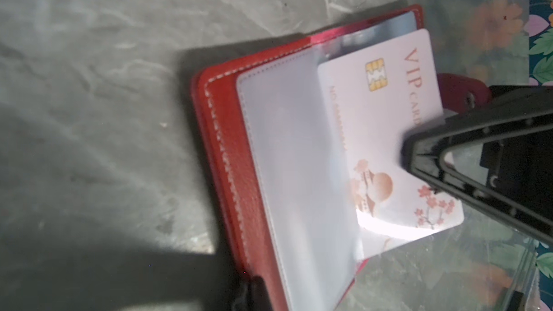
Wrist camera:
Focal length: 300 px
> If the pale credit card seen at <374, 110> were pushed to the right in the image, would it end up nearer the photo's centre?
no
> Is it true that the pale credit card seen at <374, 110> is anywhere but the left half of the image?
yes
